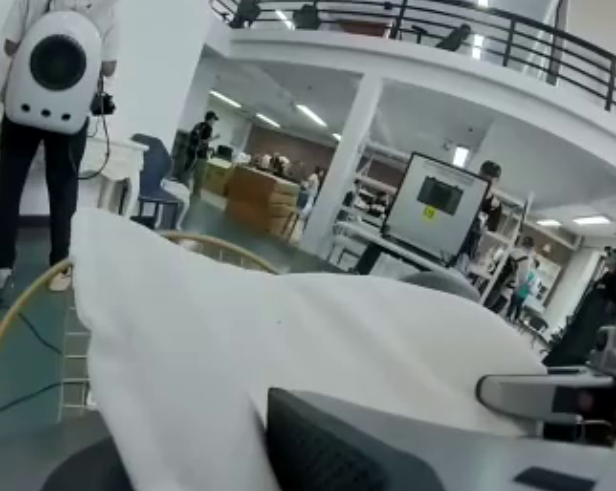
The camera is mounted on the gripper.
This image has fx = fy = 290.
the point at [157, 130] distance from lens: 204.9 cm
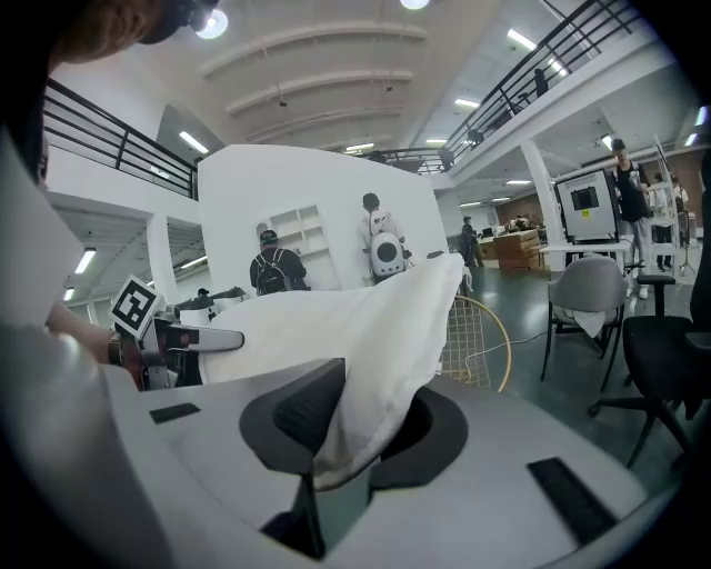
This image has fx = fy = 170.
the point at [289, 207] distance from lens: 226.5 cm
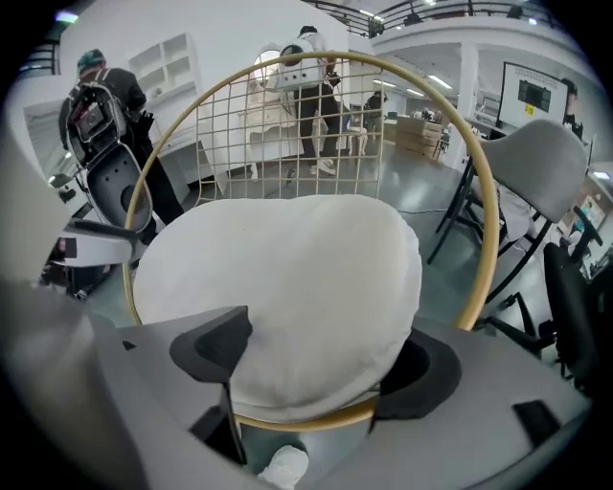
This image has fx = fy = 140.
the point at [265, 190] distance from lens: 131.7 cm
